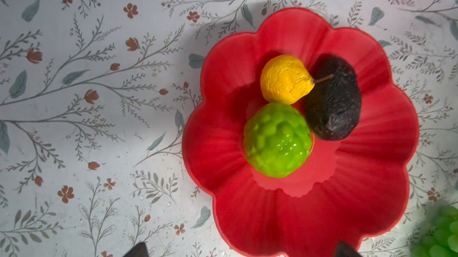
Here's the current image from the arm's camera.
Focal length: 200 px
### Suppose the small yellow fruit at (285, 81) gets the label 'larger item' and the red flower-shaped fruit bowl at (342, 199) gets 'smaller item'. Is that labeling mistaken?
yes

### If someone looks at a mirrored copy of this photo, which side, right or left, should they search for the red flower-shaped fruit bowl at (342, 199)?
left

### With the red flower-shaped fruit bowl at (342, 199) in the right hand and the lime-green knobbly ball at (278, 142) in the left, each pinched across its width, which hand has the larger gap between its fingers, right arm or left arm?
right arm

